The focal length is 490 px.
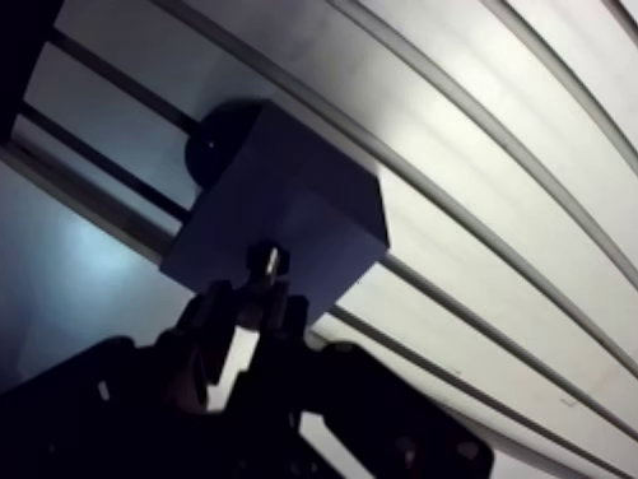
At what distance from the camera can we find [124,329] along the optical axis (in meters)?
0.31

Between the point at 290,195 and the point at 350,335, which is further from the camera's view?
the point at 350,335

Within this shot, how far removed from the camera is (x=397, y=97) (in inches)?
9.43

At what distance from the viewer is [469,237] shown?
0.919 ft

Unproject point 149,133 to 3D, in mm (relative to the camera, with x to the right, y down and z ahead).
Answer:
(-94, -59, 254)

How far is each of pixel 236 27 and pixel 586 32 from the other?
7.12 inches

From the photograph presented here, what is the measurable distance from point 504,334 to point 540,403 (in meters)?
0.10

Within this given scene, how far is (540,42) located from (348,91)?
0.352 ft

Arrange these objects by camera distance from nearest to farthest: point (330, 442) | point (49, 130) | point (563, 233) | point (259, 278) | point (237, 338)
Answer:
point (259, 278) < point (49, 130) < point (563, 233) < point (237, 338) < point (330, 442)

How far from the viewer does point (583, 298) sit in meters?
0.30

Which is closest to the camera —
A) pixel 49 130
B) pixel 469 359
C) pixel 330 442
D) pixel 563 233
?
pixel 49 130

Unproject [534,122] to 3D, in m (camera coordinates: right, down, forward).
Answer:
(0.116, -0.064, 0.241)

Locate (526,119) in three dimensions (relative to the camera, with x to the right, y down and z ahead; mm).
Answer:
(111, -66, 240)

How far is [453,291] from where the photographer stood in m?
0.30

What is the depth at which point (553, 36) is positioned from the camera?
21.5 centimetres

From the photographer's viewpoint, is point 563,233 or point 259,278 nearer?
point 259,278

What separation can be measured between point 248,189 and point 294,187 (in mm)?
18

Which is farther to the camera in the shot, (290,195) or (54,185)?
(54,185)

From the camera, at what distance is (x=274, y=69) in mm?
240

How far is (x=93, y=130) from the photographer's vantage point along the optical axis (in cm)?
25.3

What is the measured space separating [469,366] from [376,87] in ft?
0.69

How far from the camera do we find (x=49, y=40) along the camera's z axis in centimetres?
22.8

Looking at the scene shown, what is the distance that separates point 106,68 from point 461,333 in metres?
0.28
